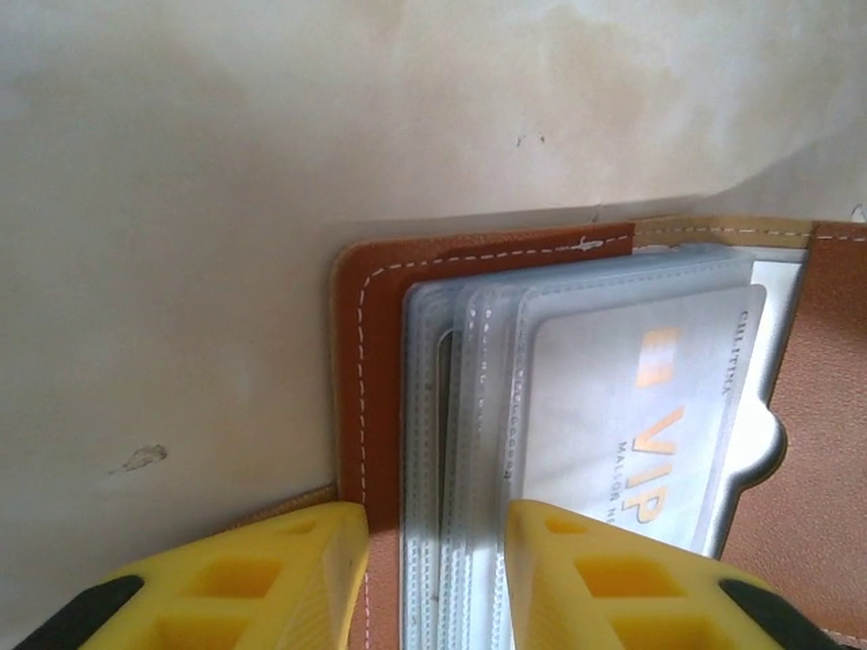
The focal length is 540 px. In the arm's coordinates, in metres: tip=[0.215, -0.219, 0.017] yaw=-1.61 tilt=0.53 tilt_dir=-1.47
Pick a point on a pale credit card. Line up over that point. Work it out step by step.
Pale credit card: at (650, 406)
Spot straight below the gripper: (429, 524)
Gap right in the image ~ 0.042 m
Gap up in the image ~ 0.017 m
Image right, in the arm's axes = (cos(yaw), sin(yaw)) = (cos(-1.61), sin(-1.61)) = (-0.039, -0.999)
Image up, in the arm's axes = (-sin(yaw), cos(yaw)) = (0.999, -0.039)
Move = gap right * image right + gap up * image up = 0.042 * (-0.039, -0.999) + 0.017 * (0.999, -0.039) = (0.015, -0.043) m
Target = tip + move = (0.215, -0.219) + (0.015, -0.043) = (0.230, -0.262) m
Distance to move = sqrt(0.015**2 + (-0.043)**2) = 0.046 m
Lined up before moving (within 0.02 m)? 0.046 >= 0.02, so no
